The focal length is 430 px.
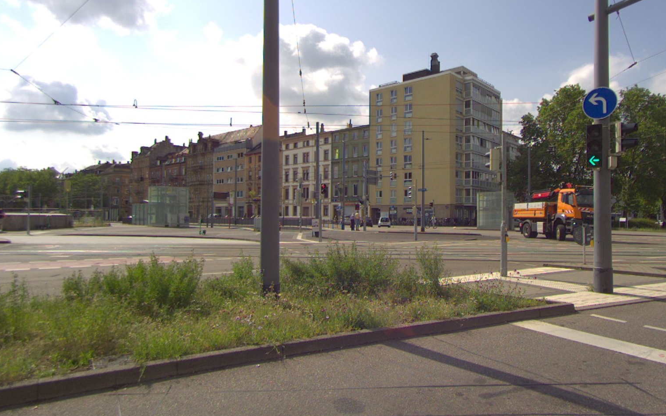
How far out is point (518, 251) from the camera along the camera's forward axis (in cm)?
1667

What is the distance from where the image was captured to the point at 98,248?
54.5ft

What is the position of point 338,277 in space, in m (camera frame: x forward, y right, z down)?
(7.47, 0.11, 1.16)

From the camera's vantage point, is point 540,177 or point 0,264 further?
point 540,177

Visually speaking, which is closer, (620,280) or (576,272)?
(620,280)

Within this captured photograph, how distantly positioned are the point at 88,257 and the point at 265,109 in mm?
10018

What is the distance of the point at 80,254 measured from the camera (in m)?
14.3

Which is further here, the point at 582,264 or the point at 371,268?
the point at 582,264

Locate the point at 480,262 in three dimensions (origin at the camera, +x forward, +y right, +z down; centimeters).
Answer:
(1312, 451, 161)

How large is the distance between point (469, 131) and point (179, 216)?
149ft

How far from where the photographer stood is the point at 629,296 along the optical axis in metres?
7.52

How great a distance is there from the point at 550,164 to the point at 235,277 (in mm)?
66849

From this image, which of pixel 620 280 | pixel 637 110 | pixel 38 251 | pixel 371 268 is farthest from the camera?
pixel 637 110

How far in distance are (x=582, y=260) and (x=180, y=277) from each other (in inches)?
454

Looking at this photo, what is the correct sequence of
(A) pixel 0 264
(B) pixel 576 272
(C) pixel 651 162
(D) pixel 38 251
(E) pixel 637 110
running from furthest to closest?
(E) pixel 637 110 > (C) pixel 651 162 > (D) pixel 38 251 > (A) pixel 0 264 > (B) pixel 576 272

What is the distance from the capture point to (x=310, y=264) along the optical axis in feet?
27.6

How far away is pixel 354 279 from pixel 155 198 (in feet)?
144

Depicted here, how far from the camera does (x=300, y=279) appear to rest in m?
7.74

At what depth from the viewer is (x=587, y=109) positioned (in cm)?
840

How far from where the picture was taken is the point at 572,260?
12480 mm

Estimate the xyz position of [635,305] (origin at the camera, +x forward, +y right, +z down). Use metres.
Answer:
(6.88, 4.89, 1.52)

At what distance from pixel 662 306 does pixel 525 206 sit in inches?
1061

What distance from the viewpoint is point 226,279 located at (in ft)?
24.9
